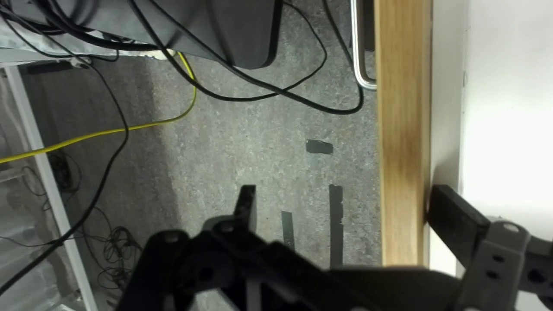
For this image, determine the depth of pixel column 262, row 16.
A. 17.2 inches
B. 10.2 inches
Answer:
B.
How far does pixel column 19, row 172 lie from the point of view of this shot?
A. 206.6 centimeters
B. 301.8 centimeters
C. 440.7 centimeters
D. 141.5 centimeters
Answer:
A.
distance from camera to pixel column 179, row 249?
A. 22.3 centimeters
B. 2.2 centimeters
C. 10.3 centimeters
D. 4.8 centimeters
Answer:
C.
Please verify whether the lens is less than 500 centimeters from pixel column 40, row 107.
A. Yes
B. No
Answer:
A.
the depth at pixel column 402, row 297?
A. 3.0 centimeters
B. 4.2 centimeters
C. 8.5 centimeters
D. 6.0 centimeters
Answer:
C.
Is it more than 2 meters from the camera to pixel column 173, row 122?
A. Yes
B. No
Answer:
B.
